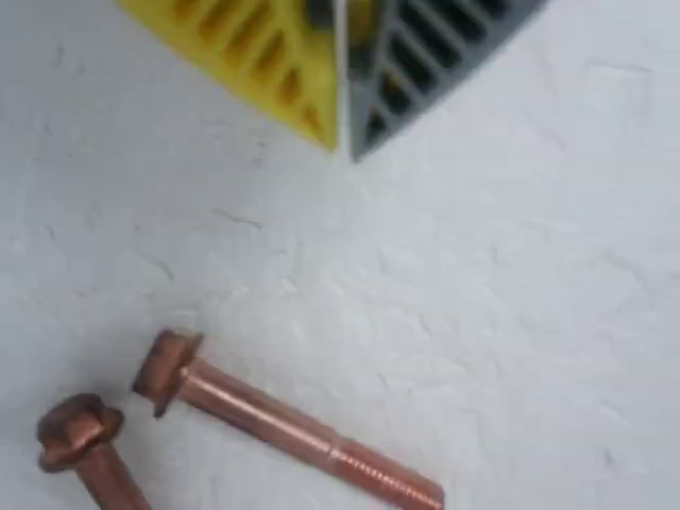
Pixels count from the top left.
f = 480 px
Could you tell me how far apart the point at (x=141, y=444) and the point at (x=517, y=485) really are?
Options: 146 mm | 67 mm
146 mm
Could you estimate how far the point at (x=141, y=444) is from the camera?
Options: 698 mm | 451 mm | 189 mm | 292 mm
189 mm
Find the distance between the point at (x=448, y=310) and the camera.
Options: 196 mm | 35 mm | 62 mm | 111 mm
196 mm
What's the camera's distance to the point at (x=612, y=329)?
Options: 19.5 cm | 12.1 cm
19.5 cm
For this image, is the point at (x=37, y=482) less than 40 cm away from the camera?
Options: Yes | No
Yes
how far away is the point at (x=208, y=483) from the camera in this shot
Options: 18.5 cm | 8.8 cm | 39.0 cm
18.5 cm
